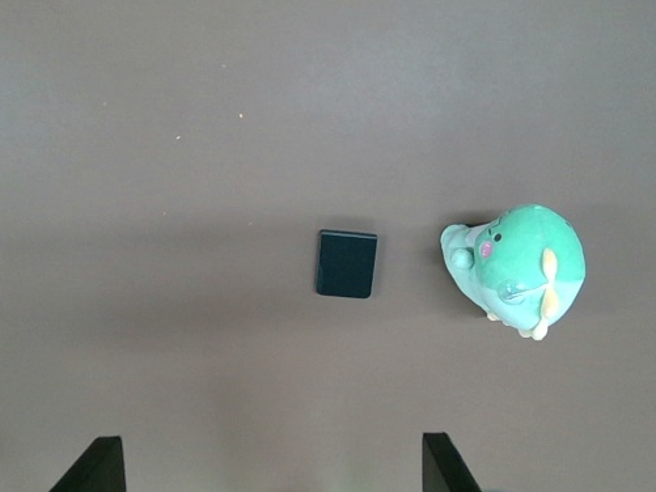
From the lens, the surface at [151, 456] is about 710mm away.
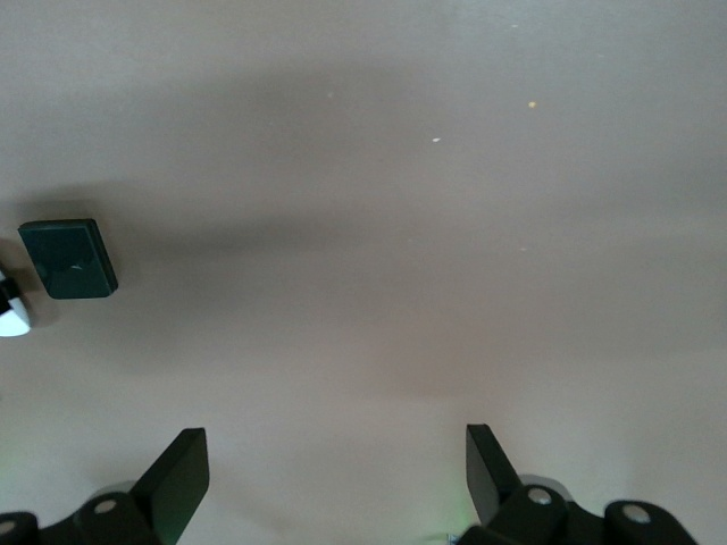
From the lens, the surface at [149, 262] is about 455mm away.
